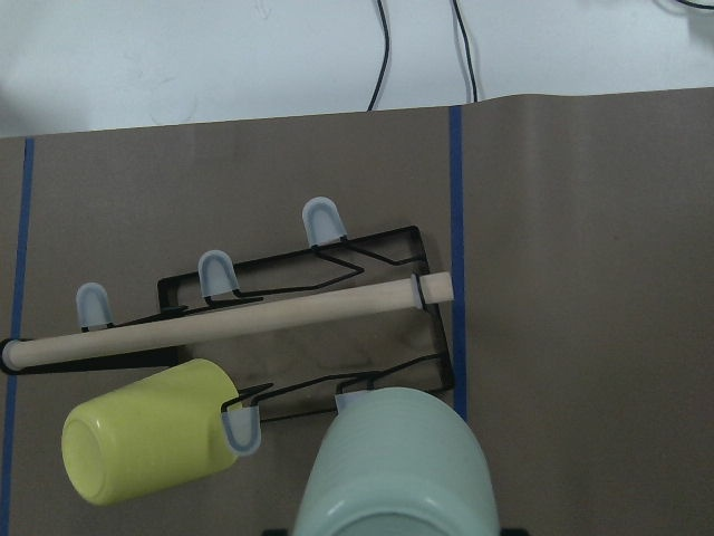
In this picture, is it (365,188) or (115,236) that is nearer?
(365,188)

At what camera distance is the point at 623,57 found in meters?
0.470

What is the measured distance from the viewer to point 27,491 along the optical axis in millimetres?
452

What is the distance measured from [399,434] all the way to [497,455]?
0.258 m

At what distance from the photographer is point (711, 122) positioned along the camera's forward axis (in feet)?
1.256

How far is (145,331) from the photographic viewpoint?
252mm

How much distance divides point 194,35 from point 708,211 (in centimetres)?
52.1

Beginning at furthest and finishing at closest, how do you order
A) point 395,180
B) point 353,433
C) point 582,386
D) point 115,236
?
point 115,236 > point 395,180 > point 582,386 > point 353,433

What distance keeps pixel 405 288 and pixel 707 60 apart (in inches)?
16.31

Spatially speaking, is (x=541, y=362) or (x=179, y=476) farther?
(x=541, y=362)

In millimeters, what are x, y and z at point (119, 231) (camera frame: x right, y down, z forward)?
(-211, -34, 462)

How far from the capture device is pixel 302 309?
0.788 feet

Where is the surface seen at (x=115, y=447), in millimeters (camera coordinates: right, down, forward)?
(-125, 91, 267)

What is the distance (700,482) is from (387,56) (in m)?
0.446

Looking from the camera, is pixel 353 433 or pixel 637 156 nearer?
pixel 353 433

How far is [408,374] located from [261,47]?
0.375 m

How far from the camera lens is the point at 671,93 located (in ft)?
1.279

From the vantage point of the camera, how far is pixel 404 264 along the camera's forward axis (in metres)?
0.414

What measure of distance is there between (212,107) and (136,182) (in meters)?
0.142

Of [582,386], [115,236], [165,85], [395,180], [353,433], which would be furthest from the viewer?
[165,85]

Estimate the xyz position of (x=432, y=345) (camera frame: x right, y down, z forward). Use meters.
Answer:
(0.058, 0.059, 0.402)

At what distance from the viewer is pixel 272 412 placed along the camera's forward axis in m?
0.418

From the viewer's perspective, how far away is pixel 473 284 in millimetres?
403
